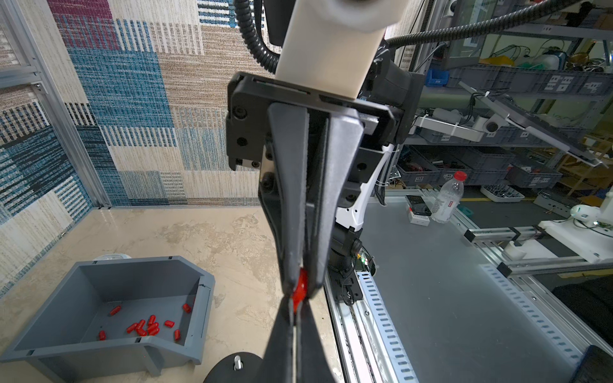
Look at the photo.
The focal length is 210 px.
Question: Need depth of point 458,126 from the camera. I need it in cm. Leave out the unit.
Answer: 63.4

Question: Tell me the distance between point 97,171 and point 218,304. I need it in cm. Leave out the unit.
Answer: 60.2

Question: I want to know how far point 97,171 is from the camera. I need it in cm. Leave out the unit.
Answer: 70.2

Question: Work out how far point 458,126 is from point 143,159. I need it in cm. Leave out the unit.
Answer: 98.1

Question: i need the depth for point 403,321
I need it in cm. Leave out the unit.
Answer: 47.7

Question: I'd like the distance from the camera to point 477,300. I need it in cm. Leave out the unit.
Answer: 53.0

